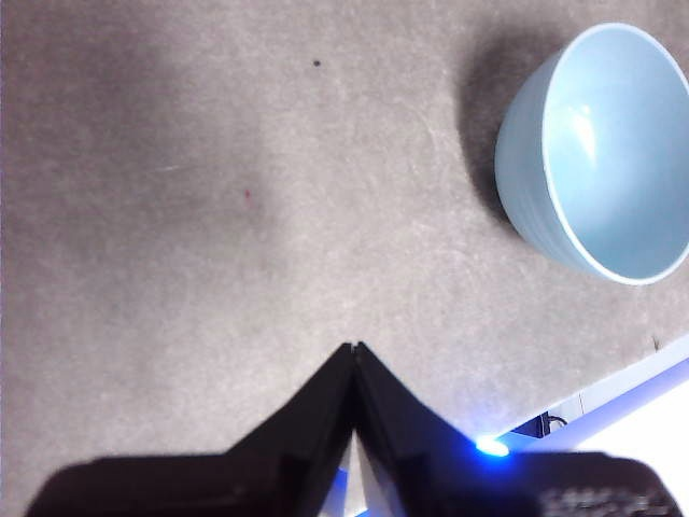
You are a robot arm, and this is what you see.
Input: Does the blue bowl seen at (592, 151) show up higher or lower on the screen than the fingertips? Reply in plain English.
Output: In the photo, the blue bowl seen at (592, 151) appears higher than the fingertips.
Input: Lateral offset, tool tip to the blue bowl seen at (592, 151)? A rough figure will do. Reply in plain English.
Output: 0.14 meters to the right to line up with the blue bowl seen at (592, 151).
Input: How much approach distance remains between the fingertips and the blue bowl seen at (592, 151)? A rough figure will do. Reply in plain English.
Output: Roughly 0.17 meters ahead of the tips.
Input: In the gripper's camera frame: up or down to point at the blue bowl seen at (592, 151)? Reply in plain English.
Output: Up.
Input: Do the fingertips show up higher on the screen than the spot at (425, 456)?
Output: Yes.
